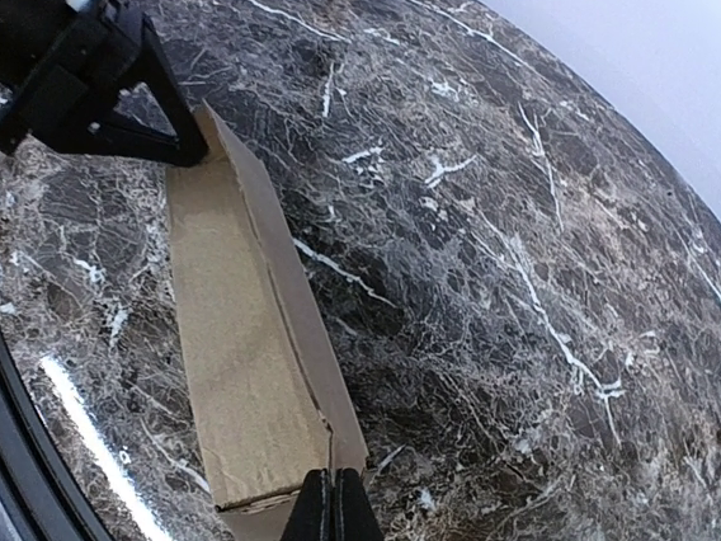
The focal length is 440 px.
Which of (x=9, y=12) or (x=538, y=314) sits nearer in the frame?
(x=9, y=12)

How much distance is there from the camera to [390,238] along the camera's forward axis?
0.329 metres

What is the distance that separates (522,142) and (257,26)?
0.316 m

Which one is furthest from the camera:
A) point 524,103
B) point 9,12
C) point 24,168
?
point 524,103

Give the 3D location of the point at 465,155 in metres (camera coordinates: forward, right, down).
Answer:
(0.388, 0.098, -0.106)

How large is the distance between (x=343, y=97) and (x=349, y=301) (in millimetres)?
208

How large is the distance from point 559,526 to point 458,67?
0.461 m

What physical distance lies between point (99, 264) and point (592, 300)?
0.397m

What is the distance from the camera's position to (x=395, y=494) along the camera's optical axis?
0.809ft

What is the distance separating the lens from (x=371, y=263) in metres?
0.316

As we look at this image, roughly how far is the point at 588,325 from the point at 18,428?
1.429 feet

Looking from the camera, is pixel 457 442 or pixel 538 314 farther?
pixel 538 314

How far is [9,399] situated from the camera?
214mm

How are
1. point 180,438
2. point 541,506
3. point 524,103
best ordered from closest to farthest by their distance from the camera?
point 180,438, point 541,506, point 524,103

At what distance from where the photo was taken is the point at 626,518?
262mm

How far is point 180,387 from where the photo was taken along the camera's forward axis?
9.81 inches

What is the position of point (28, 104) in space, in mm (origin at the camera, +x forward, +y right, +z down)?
(114, -116, -59)

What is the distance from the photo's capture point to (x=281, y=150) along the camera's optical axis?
34.7cm

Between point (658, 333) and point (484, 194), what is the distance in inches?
8.53

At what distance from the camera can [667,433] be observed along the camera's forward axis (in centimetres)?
30.2

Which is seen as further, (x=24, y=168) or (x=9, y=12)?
(x=24, y=168)

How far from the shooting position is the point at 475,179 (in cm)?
37.7

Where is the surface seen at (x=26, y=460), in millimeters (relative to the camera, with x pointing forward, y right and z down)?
(201, -211, 123)
